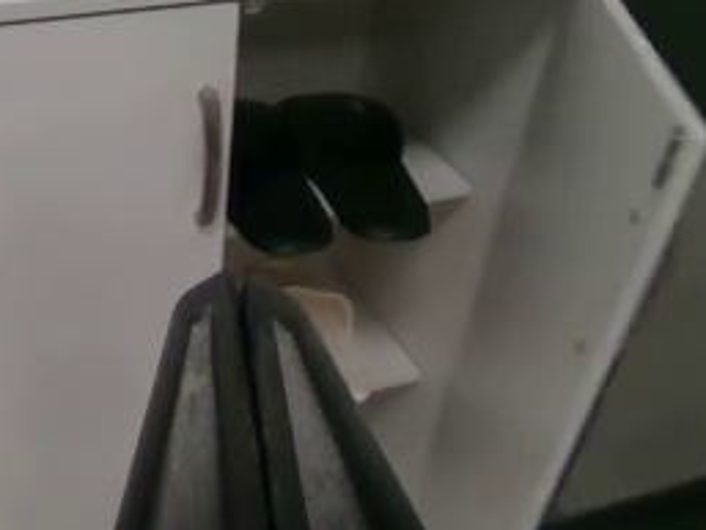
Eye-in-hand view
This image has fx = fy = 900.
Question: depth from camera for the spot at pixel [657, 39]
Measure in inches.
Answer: 31 in, roughly.

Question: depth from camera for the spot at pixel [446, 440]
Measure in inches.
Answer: 34 in, roughly.

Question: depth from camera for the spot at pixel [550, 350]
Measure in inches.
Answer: 29 in, roughly.

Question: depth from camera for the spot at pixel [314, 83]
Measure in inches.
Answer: 35 in, roughly.

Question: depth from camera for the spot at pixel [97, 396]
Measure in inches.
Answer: 24 in, roughly.

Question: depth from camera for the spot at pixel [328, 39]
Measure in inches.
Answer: 34 in, roughly.

